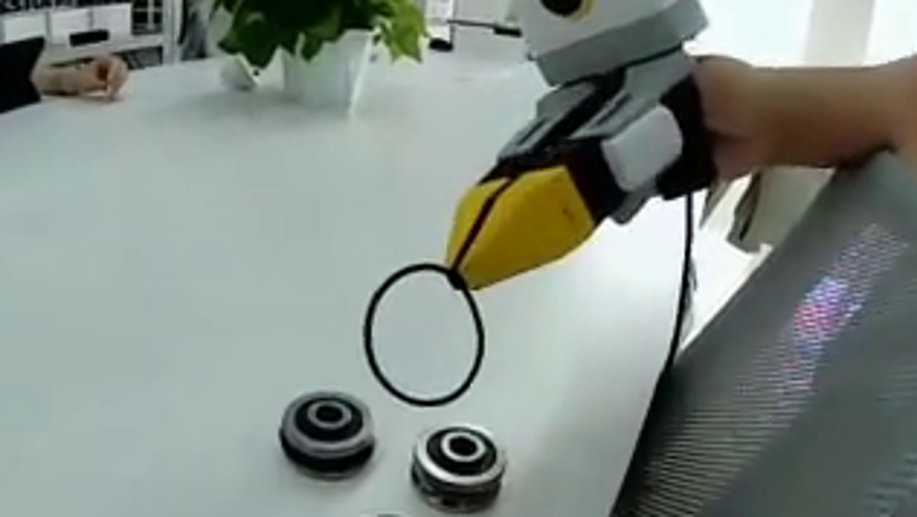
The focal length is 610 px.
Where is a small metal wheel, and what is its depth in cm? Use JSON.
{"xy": [323, 422], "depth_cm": 27.4}
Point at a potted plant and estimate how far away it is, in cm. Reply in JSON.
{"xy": [311, 1], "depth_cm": 83.1}
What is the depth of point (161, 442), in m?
0.270
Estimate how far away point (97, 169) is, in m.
0.604
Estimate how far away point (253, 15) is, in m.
0.858
